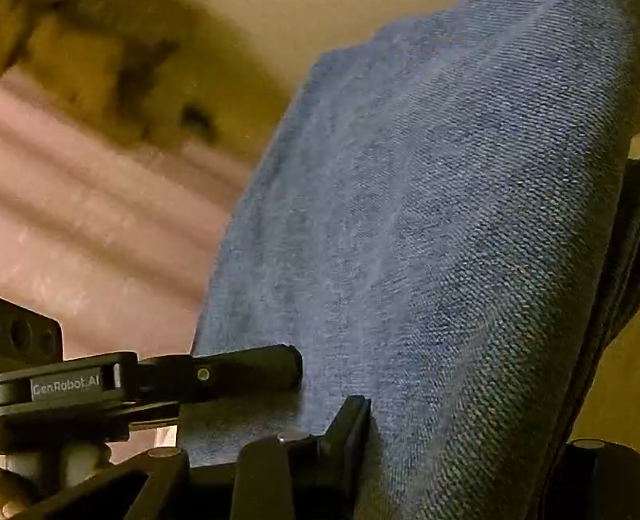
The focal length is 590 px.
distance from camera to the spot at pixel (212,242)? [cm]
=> 202 cm
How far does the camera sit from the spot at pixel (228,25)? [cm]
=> 181 cm
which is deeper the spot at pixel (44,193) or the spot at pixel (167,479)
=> The spot at pixel (44,193)
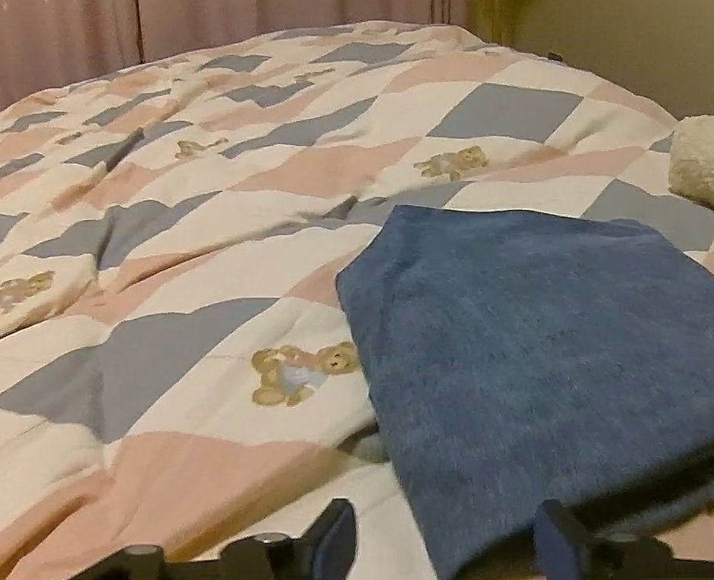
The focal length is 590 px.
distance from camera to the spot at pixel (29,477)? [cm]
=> 29 cm
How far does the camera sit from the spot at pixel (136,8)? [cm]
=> 166 cm
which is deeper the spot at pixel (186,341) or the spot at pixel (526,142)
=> The spot at pixel (526,142)
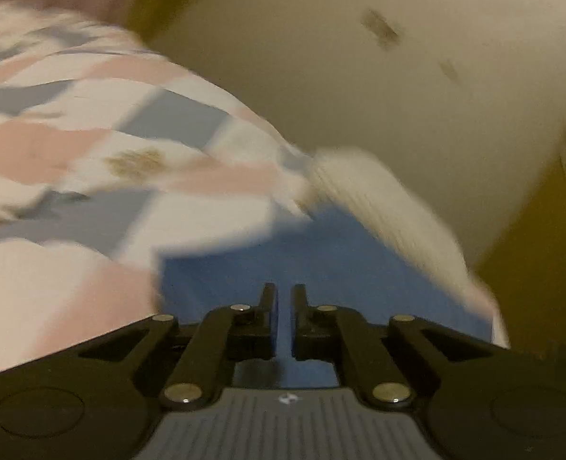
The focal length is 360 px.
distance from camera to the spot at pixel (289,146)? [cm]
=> 68 cm
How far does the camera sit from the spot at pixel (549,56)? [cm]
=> 101 cm
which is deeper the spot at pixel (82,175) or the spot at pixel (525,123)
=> The spot at pixel (525,123)
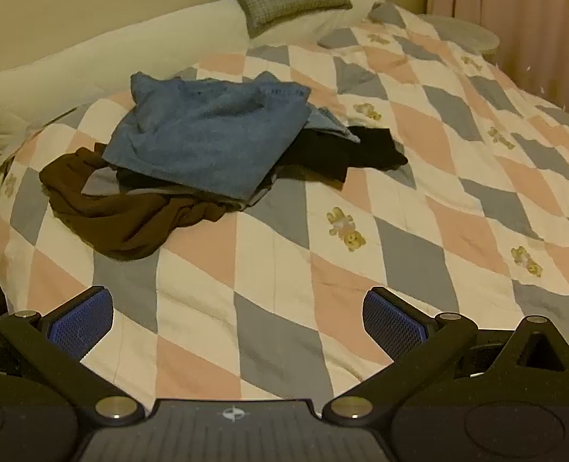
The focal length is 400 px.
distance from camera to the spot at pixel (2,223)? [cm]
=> 67 cm
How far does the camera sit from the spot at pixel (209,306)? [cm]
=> 56 cm
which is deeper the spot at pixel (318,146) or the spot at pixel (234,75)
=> The spot at pixel (234,75)
